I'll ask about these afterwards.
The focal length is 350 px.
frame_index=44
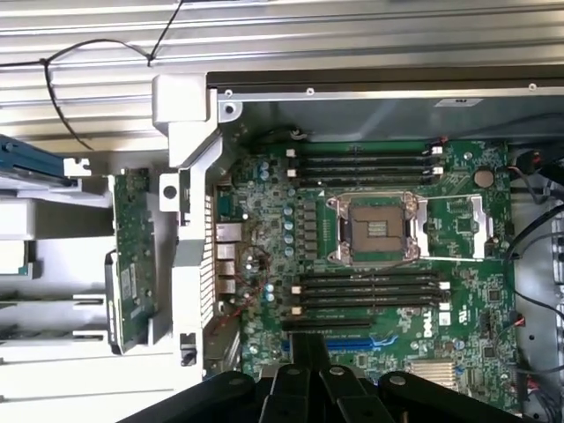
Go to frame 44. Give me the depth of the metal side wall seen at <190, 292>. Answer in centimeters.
Roughly 20.7 centimetres from the viewpoint.
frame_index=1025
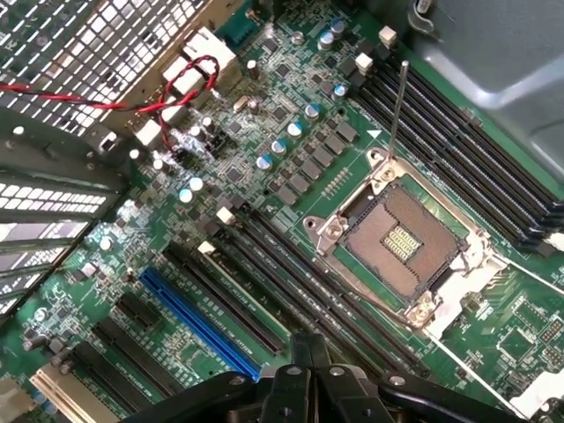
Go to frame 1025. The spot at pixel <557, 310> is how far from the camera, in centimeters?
Looks like 20.5 centimetres.
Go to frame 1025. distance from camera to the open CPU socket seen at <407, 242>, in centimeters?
Around 20.7 centimetres.
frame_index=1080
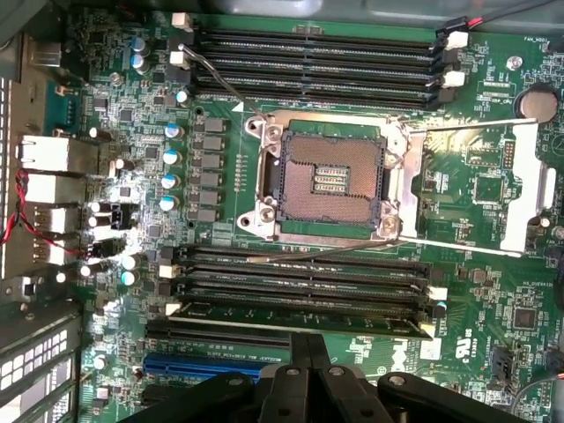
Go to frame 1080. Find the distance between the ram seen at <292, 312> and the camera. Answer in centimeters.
It's about 20.0 centimetres away.
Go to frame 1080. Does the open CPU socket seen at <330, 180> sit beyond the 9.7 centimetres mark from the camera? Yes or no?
Yes
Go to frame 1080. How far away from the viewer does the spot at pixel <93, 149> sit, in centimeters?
Approximately 19.9 centimetres.
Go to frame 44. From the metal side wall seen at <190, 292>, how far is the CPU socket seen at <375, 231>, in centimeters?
That's roughly 21.7 centimetres.
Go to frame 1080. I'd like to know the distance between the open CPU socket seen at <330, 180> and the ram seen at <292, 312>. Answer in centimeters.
It's about 8.0 centimetres.
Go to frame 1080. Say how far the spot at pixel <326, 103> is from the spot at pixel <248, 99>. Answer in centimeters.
Estimated: 4.5 centimetres.
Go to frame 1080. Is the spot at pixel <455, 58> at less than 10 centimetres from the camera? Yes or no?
No
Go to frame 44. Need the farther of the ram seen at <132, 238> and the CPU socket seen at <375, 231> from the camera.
The CPU socket is the more distant one.
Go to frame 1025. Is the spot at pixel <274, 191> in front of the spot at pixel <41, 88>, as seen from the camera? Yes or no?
No
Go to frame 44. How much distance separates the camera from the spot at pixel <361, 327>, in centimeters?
I'd estimate 35.1 centimetres.
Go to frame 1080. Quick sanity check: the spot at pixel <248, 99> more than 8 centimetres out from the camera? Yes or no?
Yes
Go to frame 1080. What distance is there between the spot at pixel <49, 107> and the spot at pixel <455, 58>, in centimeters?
approx 22.4 centimetres
